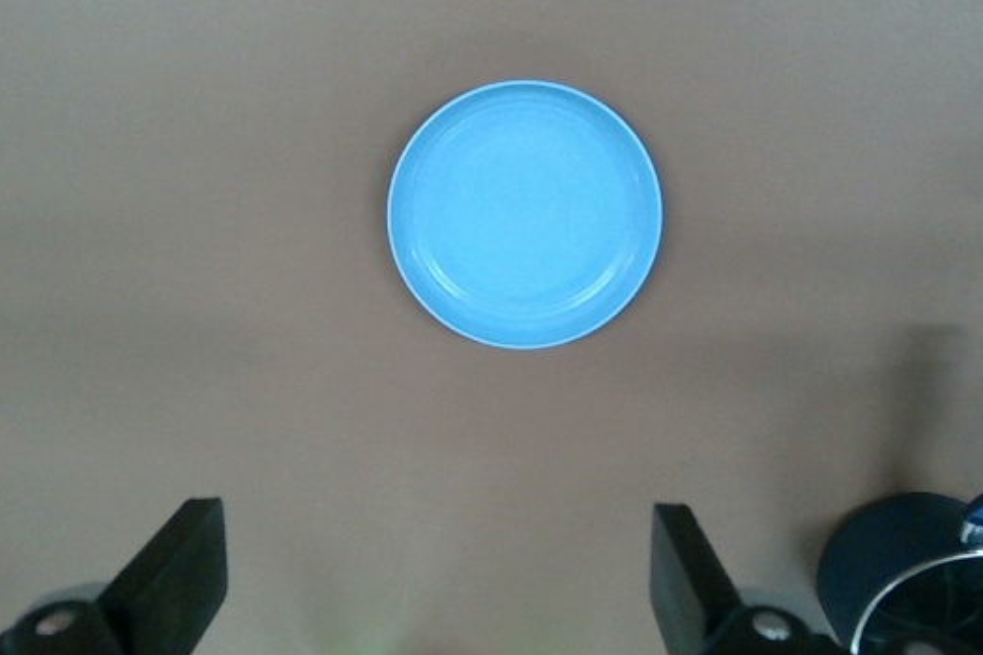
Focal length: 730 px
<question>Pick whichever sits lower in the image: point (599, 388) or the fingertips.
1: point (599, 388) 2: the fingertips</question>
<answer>2</answer>
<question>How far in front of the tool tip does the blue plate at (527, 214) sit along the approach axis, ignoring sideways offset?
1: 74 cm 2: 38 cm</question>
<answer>2</answer>
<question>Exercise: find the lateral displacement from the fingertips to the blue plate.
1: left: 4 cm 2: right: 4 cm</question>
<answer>2</answer>
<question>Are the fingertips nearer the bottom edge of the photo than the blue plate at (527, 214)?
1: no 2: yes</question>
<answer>2</answer>
